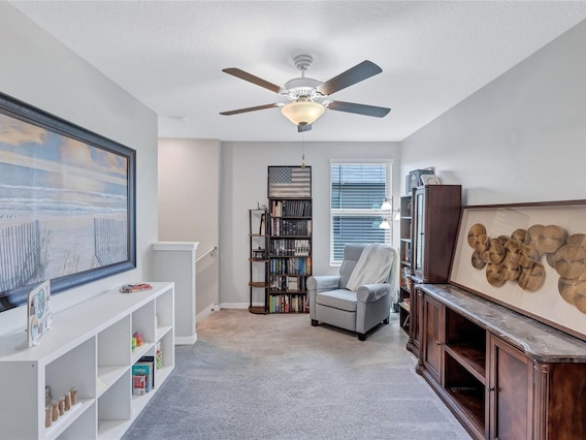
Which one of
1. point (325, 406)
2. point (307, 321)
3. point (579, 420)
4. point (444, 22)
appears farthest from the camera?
point (307, 321)

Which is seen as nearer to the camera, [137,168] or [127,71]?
[127,71]

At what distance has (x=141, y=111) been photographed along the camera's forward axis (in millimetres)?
3146

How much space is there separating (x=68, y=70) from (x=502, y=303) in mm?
3417

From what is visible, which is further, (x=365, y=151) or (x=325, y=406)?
(x=365, y=151)

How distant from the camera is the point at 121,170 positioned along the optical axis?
8.87ft

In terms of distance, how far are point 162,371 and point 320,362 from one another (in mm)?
1464

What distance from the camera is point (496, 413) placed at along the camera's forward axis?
1849mm

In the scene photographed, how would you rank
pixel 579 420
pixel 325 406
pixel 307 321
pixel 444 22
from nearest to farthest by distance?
1. pixel 579 420
2. pixel 444 22
3. pixel 325 406
4. pixel 307 321

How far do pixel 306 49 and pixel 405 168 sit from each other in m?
3.08

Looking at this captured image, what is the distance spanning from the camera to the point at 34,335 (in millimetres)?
1487

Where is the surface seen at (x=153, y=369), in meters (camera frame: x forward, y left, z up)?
(2.53, 1.12, -1.20)

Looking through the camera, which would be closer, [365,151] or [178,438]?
[178,438]

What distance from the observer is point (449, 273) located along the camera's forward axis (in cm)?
298

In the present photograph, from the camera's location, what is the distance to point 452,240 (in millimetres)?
2973

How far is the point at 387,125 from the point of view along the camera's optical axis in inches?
156

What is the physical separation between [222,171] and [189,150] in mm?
573

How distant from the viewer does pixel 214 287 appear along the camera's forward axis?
4750 mm

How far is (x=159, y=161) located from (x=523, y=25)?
437 centimetres

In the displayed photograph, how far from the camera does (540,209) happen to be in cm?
208

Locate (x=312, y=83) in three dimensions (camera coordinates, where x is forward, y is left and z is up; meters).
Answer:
(2.07, -0.13, 0.90)

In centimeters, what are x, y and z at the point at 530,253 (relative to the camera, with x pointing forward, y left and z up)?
(208, -158, -22)

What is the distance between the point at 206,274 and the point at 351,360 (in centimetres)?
254
